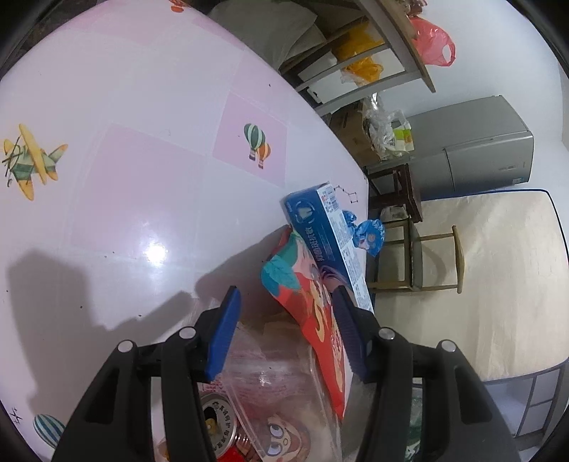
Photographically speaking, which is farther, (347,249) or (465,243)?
(465,243)

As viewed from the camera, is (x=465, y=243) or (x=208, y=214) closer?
(x=208, y=214)

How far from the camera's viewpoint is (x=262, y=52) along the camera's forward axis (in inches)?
31.88

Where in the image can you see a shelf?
[409,46]

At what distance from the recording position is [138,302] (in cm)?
12.4

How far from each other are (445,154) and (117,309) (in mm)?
1900

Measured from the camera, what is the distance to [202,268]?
0.543 ft

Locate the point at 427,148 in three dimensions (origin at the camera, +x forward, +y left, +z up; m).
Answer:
(1.349, -1.131, 0.722)

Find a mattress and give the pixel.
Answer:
(498, 284)

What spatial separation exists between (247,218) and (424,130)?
6.437ft

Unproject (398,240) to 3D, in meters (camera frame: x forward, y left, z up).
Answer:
(1.531, -0.881, -0.005)

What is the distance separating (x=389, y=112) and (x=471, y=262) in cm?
149.8

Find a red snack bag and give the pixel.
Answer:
(309,306)

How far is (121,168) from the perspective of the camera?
0.403 ft

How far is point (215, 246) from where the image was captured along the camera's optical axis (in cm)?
17.8

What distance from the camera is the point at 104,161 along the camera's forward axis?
0.369ft

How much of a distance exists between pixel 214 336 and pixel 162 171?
13.5 cm

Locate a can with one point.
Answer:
[215, 421]

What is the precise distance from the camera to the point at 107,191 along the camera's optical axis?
115 millimetres

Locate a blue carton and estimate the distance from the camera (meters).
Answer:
(327,242), 0.236 meters

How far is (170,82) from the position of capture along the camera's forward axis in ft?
0.500

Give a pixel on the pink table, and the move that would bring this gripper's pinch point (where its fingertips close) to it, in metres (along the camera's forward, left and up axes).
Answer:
(125, 213), offset (-0.006, 0.112, 0.053)

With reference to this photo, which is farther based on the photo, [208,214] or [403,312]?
[403,312]
